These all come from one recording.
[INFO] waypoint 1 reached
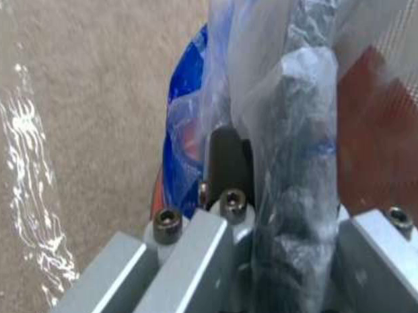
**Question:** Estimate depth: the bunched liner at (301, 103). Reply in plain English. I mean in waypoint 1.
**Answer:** I'd estimate 0.086m.

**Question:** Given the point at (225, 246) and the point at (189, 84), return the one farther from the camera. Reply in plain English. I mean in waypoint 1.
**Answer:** Probably the point at (189, 84).

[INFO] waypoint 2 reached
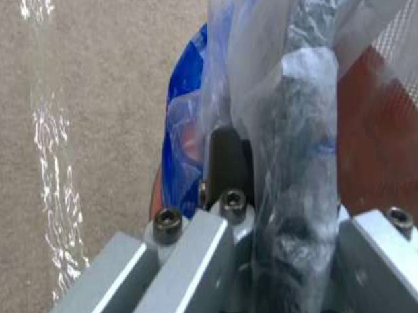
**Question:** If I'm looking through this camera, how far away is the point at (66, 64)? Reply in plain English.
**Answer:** Depth: 0.452m.

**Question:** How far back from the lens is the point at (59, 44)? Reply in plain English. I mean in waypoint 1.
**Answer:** Close to 0.364m.

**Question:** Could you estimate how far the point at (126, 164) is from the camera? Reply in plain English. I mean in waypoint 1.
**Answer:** It's 0.363m away.

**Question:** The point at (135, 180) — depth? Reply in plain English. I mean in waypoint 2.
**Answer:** 0.447m, roughly.

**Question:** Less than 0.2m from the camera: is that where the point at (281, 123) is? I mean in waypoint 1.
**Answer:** Yes

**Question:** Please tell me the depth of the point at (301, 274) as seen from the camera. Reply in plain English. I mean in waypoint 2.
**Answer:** It's roughly 0.088m from the lens.

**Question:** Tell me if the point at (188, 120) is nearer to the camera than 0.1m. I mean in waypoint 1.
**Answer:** No

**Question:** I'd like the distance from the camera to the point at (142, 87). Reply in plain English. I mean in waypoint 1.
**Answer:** Roughly 0.382m.

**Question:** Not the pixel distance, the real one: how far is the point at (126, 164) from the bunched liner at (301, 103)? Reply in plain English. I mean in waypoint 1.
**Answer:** I'd say 0.299m.

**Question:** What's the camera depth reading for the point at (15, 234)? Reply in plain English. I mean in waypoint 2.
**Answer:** The point at (15, 234) sits about 0.394m away.

